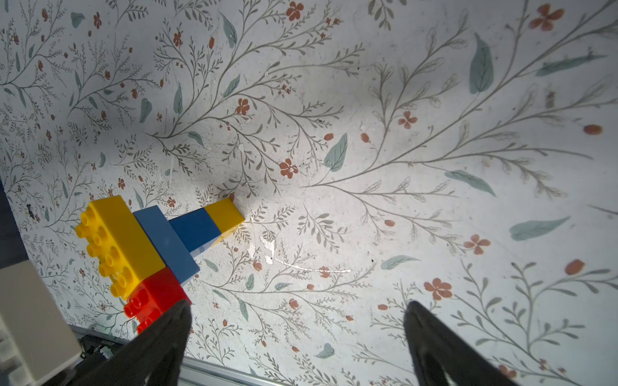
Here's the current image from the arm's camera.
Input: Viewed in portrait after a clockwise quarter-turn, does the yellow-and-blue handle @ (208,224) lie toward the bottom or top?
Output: Top
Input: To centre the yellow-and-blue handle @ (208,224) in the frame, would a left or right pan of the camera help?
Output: Left
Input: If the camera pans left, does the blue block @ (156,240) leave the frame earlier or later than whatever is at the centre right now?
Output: Later
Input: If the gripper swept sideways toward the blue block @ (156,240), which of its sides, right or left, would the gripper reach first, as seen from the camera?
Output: Right
